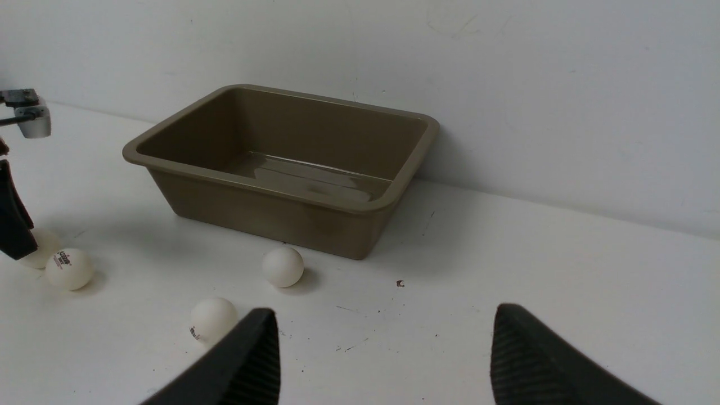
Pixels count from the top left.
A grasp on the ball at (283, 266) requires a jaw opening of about 1.6 inches.
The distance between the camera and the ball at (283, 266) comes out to 19.5 inches.
